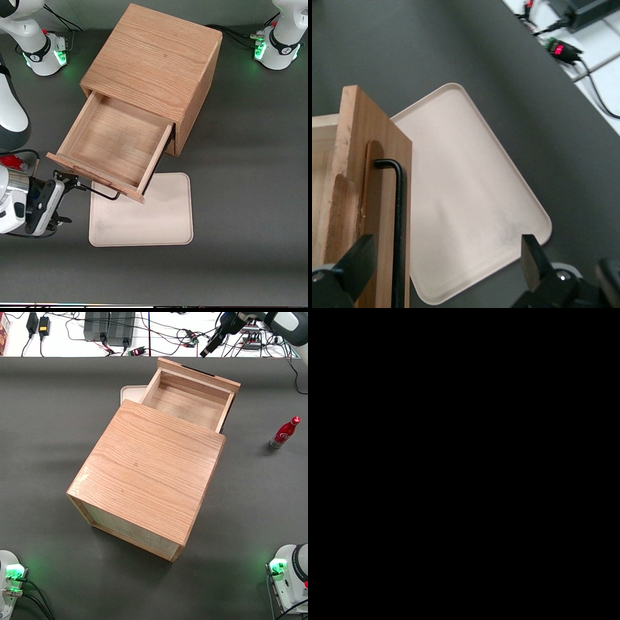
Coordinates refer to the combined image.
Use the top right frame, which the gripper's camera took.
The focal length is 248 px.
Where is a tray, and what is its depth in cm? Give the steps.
Position in the image: (471, 212)
Opposite edges: (398, 112), (493, 272)
Size in the image = √((493 − 398)² + (272 − 112)²) = 186 px
Actual size ≈ 38.8 cm
Distance from the camera = focal length × actual size ÷ size in the image = 248 × 38.8 ÷ 186 = 51.7 cm
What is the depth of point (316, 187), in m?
0.29
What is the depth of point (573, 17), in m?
0.57
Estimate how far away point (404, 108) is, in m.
0.58
